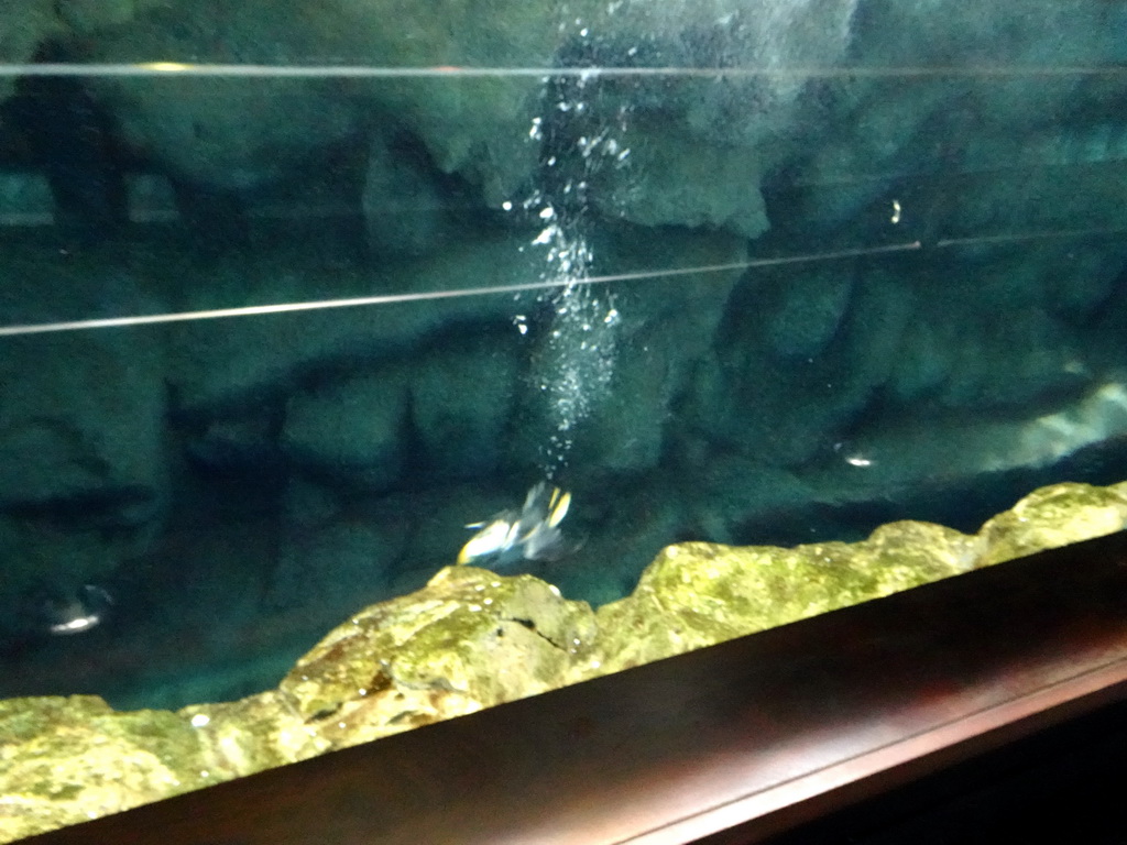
Guess how far the small dark fish at (77, 611) is from the lens. Report lengths in feet. Roughly is fine.
Answer:
9 ft.
What is the Euclidean distance between pixel (75, 613) and pixel (66, 160)? Report lengths in feet. Roughly is fine.
Answer:
4 ft.
In this picture, how far from the camera is pixel (2, 547)? Report lengths in feet. Roughly is fine.
Answer:
8 ft.
Does pixel (245, 462) fall at a range of less than 4 ft from the camera? Answer yes or no.
Answer:
No.
From the camera, how far is pixel (66, 160)? Report lengths in feet. Roughly is fine.
Answer:
8 ft.
Distance, pixel (245, 462) to pixel (2, 547)? Report lengths in feet. Roughly is fine.
Answer:
2 ft.
